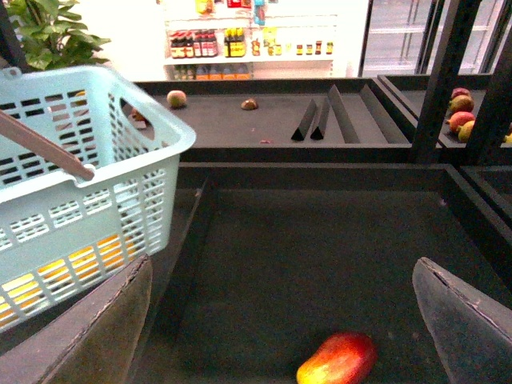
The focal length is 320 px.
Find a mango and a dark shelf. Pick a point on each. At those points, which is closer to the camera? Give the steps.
Mango: pixel (337, 360), depth ≈ 41.8 cm
Dark shelf: pixel (320, 240), depth ≈ 69.1 cm
Compare the depths: 41.8 < 69.1
Closer to the camera: mango
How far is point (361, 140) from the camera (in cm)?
106.0
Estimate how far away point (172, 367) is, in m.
0.468
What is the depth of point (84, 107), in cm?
51.8
